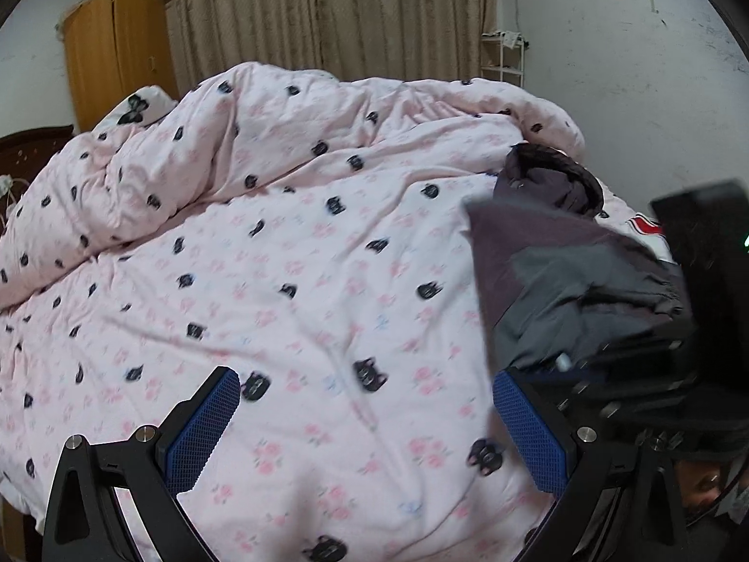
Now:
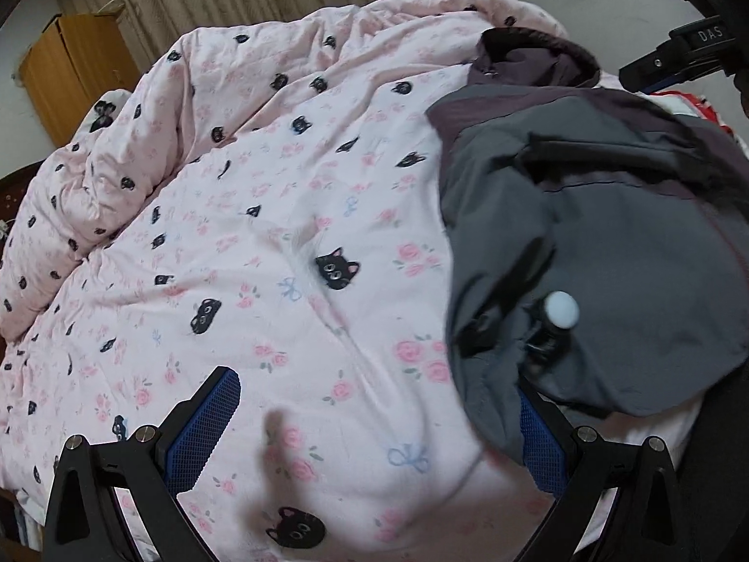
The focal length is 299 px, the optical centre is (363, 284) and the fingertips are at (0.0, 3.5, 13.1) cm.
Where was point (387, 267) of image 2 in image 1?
[408, 383]
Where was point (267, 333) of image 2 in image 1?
[314, 417]
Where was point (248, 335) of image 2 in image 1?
[299, 415]
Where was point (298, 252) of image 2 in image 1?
[337, 354]
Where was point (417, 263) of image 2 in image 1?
[428, 383]
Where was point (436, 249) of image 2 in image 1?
[443, 374]
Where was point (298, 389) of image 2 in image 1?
[341, 461]
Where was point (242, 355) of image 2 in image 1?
[294, 430]
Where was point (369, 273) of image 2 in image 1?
[394, 384]
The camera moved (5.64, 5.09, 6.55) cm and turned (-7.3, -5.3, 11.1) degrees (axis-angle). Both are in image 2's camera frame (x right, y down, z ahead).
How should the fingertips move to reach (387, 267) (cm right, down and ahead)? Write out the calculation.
In image 1: (408, 383)
Lens distortion: too large to triangulate
Depth ≈ 17.5 cm
Right of the camera = (x - centre x) × depth / focal length = (387 - 363) × 17.5 / 299 = 1.4 cm
Down from the camera = (y - centre y) × depth / focal length = (267 - 284) × 17.5 / 299 = -1.0 cm
Offset = (right, down, depth) - fingertips = (1.4, -1.0, 17.5) - (0.0, 3.5, 13.1) = (1.4, -4.5, 4.4) cm
Between the fingers? no
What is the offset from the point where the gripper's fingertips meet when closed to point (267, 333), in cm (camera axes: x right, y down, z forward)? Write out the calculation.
In image 1: (314, 417)
Lens distortion: small
Without the rotation = (314, 417) rotated by (7.3, 5.3, -11.1) degrees = (365, 377)
Disparity in x = 365 - 267 = 98 px
Pixels from centre = 365 - 363 = 2 px
Depth = (focal length × move right - pixels from centre × move ahead) / disparity = (299 × 5.64 - 2 × 6.55) / 98 = (1686.36 - 13.1) / 98 = 1673.26 / 98 = 17.1 cm
Right of the camera ≈ -5.8 cm
Down from the camera ≈ 2.9 cm
Offset = (right, down, depth) - fingertips = (-5.8, 2.9, 17.1) - (0.0, 3.5, 13.1) = (-5.8, -0.6, 4.0) cm
Between the fingers? no
